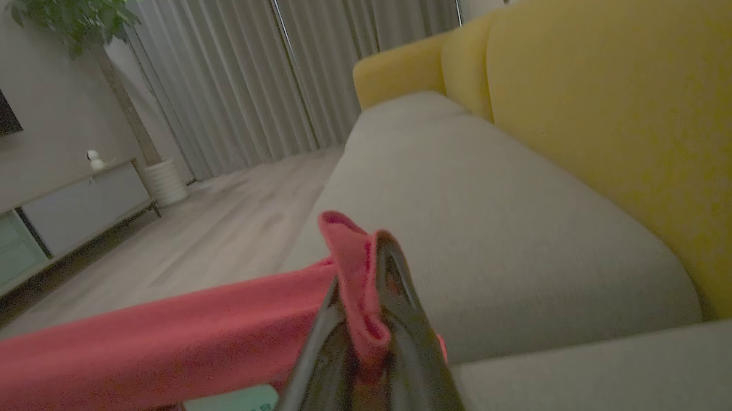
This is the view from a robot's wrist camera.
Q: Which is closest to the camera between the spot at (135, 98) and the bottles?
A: I can't spot any bottles.
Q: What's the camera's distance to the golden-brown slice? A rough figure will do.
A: I don't see the golden-brown slice anywhere in the frame.
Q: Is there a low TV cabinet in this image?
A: Yes.
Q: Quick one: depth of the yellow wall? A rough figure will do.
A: The camera can't see the yellow wall from here.
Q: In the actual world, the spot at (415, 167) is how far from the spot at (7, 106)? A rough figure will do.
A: 2.6 meters.
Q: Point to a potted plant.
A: (77, 0)
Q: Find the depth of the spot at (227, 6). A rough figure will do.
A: 3.2 meters.
